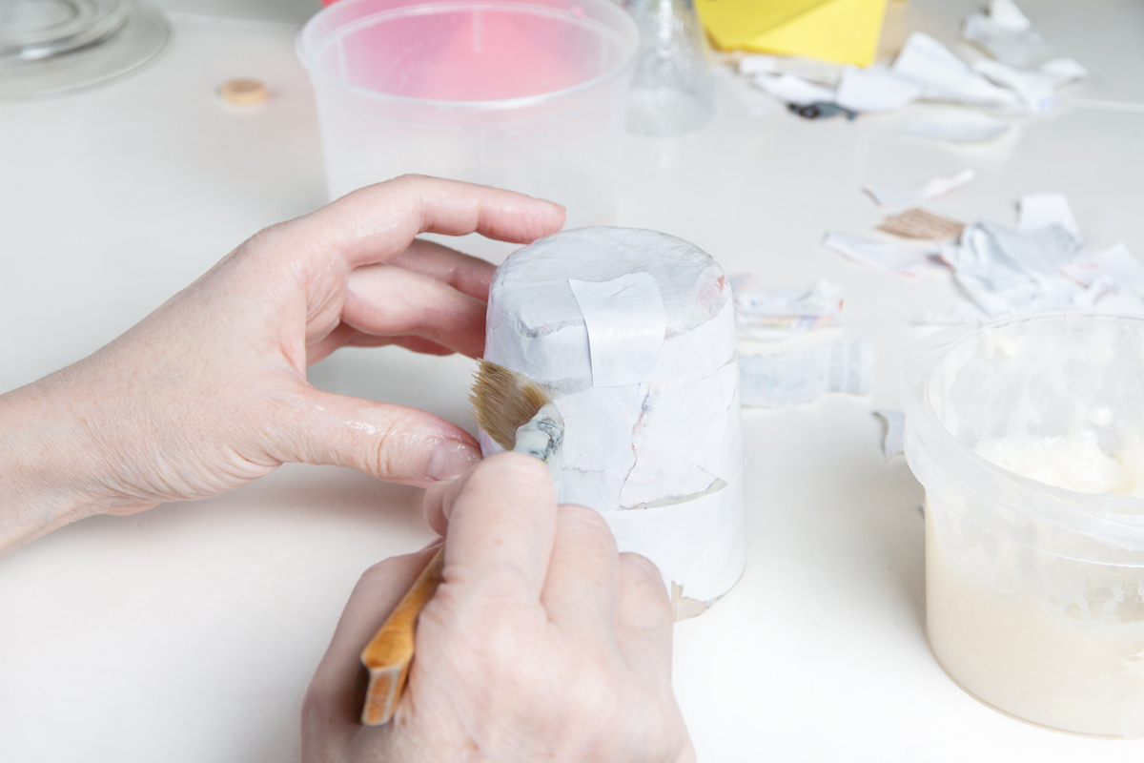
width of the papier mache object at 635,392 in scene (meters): 0.082
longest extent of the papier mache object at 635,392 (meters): 0.121
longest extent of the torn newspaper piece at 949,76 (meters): 0.078
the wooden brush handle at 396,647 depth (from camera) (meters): 0.329
